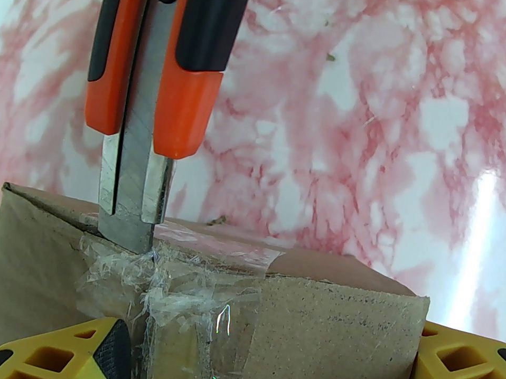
the express box seen at [323, 324] distance (gripper tips): 3.1 centimetres
planar gripper move to the utility knife seen at [170, 50]: 1.0 centimetres to the left / 7.2 centimetres up
the blade seen at [131, 188] left-right relation to gripper: left
